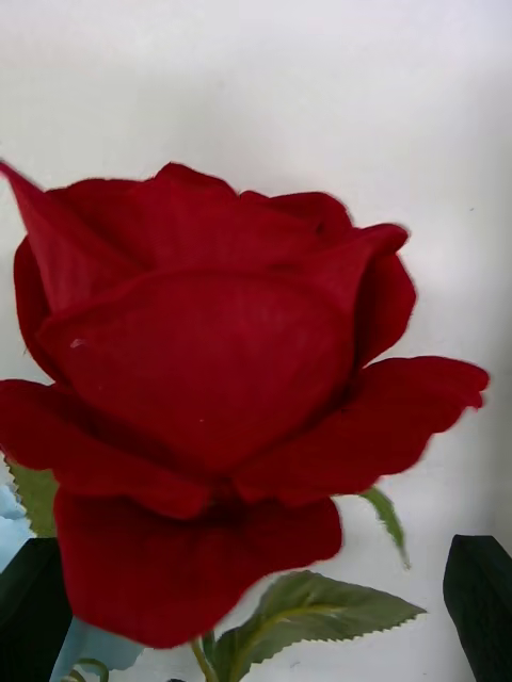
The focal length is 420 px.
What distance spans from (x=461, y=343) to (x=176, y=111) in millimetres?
99

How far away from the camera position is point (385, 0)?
9.7cm

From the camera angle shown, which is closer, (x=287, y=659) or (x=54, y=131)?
(x=54, y=131)

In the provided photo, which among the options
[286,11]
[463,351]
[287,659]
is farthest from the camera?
[287,659]

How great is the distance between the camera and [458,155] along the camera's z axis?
0.107m

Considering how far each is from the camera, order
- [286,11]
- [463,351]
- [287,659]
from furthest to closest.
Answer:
[287,659]
[463,351]
[286,11]

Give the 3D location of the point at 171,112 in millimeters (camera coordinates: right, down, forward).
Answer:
(-20, -57, 102)

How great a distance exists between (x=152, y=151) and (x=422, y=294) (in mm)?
81

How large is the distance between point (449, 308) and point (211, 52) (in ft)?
0.297

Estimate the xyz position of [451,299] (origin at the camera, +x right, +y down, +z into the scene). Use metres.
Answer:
(0.056, -0.012, 0.117)

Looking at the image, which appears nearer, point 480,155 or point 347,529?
point 480,155

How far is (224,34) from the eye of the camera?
0.098 m

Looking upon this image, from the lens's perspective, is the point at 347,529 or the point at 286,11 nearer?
the point at 286,11

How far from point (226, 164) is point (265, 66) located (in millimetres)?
24

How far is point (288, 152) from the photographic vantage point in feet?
0.347

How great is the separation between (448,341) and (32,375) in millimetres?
120

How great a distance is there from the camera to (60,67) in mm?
99

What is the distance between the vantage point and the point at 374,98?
4.04 inches

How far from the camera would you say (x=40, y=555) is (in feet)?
0.282

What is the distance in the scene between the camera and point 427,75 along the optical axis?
102 mm

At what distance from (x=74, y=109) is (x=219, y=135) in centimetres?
3.6

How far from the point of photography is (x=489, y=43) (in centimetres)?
10.0

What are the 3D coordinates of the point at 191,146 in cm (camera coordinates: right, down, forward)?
(-1.5, -4.9, 10.4)
